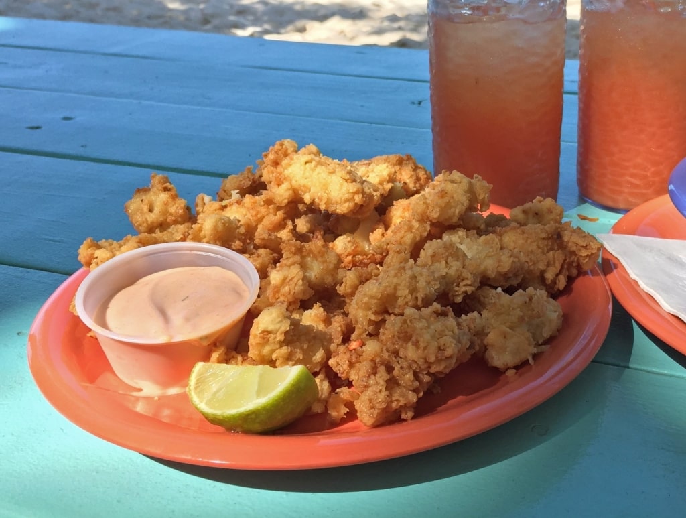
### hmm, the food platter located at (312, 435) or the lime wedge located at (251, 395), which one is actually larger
the food platter

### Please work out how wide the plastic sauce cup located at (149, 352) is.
0.068 m

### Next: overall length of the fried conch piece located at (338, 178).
0.077 m

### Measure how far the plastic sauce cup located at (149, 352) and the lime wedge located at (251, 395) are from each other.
0.053 m

